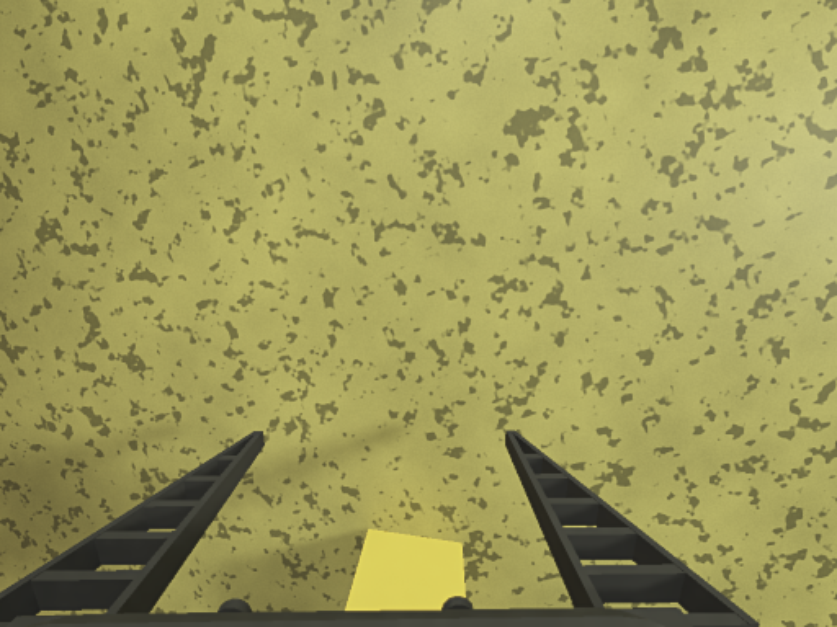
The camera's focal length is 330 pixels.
### What is the depth value of the block? In cm, please.
13.9

### Based on the wrist camera, what up or down move of the end effector aligns it with the block? In cm, please. Count down as positive.
+6.8

### I need the offset from my fingertips to point (59, 61) along my own left/right, up/down and forward/back axes. In cm, please. Count right and down and forward as positive.
-14.2, -14.6, +5.8

